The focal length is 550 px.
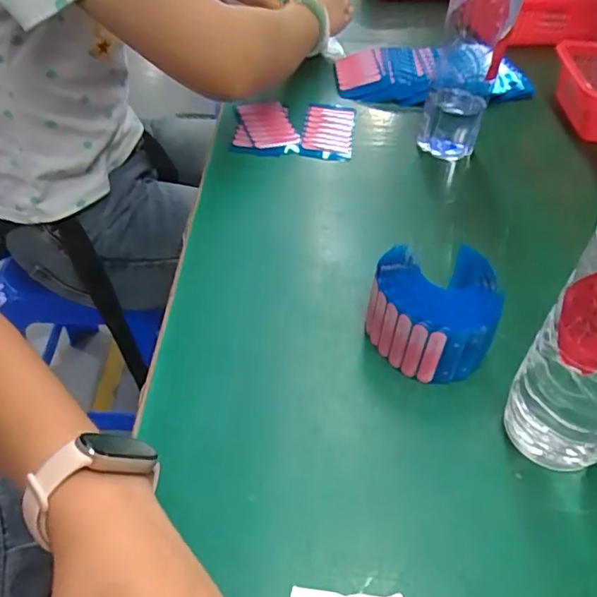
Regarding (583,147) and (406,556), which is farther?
(583,147)

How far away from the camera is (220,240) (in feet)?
1.70

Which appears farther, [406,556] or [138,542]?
[406,556]

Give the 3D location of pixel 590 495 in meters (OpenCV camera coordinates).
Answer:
(0.175, 0.118, 0.328)

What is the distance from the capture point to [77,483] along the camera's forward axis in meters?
0.25

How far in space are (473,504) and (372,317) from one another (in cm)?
13.7

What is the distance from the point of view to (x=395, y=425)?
0.36 metres

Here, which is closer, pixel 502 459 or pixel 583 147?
pixel 502 459

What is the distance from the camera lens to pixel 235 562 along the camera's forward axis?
0.29 metres

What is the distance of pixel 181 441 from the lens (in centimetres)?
34.4

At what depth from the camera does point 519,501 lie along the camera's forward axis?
1.070 feet

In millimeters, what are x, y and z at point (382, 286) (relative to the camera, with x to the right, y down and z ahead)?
(56, -8, 366)

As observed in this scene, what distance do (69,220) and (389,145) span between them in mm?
416

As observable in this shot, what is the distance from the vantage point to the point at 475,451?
1.140 feet

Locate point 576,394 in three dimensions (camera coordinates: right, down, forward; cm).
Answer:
(15.3, 5.3, 30.0)

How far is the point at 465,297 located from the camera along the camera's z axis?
1.176 feet

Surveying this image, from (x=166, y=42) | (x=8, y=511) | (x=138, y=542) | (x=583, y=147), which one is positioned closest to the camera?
(x=138, y=542)

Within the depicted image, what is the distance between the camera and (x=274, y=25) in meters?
0.55

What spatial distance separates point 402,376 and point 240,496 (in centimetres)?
14.0

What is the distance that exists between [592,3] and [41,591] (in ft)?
3.16

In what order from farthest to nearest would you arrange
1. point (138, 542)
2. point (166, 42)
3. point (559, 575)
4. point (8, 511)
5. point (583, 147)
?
point (583, 147)
point (166, 42)
point (8, 511)
point (559, 575)
point (138, 542)

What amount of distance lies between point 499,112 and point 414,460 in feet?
1.71

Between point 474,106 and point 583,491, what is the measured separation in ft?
1.32
